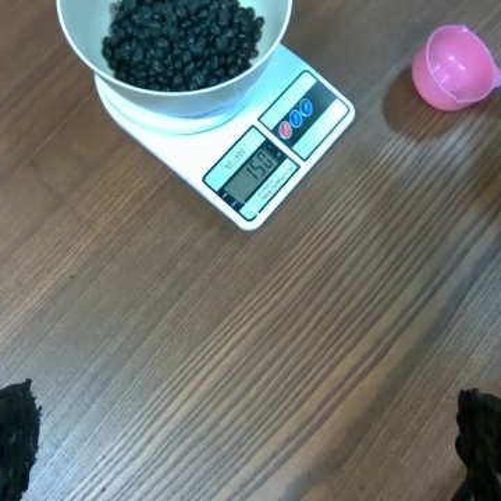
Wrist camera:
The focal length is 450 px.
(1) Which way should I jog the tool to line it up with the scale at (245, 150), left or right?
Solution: That's left.
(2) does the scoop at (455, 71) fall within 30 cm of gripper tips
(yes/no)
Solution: No.
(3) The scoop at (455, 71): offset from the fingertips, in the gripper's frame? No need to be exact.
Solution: You'd move 18 cm to the right, 4 cm up and 38 cm forward.
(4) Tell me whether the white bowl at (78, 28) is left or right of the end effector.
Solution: Should be left.
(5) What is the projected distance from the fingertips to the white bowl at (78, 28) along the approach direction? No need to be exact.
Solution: Still 29 cm.
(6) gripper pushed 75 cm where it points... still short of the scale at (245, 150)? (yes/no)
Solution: No.
